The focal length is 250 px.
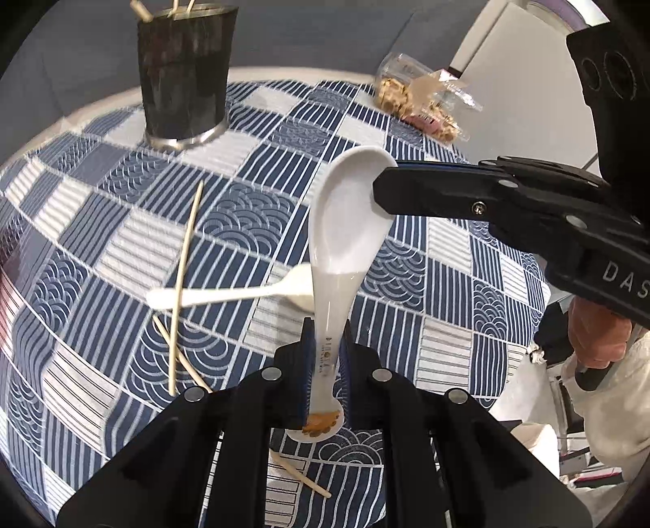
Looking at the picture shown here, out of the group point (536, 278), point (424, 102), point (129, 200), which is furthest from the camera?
point (424, 102)

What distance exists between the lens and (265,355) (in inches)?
6.74

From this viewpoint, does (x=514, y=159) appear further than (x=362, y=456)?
No

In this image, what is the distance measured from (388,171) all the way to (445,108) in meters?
0.554

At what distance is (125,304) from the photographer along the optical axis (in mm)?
150

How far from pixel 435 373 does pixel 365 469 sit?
0.358ft

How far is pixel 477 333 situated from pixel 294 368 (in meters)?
0.245

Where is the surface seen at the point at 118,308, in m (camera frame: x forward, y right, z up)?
(0.147, -0.164, -0.035)

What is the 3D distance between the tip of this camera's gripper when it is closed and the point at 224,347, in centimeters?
8.4

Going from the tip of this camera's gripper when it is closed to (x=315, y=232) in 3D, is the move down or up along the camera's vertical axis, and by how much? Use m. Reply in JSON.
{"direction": "up", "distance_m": 0.046}

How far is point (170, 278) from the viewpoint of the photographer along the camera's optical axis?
0.565 feet

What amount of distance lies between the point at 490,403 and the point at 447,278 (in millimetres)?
159

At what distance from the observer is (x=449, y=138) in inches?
16.17

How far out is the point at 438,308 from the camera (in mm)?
237

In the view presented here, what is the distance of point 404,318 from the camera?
22.0 centimetres

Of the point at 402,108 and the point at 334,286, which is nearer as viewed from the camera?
the point at 334,286

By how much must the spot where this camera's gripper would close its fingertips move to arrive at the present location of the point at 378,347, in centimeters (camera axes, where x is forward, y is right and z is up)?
(6.8, 4.6, -3.5)

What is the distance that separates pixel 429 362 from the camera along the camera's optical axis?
0.207 meters

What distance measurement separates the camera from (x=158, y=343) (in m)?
0.148

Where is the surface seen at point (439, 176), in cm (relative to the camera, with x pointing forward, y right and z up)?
(7.5, 3.9, 3.0)

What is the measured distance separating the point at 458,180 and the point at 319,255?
0.057m

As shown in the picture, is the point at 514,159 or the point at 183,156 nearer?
the point at 514,159

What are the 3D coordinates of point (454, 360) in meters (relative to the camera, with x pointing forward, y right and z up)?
(0.215, 0.132, -0.097)

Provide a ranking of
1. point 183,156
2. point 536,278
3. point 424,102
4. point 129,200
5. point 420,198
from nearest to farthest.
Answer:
point 420,198 < point 129,200 < point 183,156 < point 536,278 < point 424,102

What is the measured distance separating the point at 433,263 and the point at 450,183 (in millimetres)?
207

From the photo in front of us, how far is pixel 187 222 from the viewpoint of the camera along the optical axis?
0.647ft

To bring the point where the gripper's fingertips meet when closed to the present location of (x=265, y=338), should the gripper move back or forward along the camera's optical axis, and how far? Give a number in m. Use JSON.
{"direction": "forward", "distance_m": 0.047}
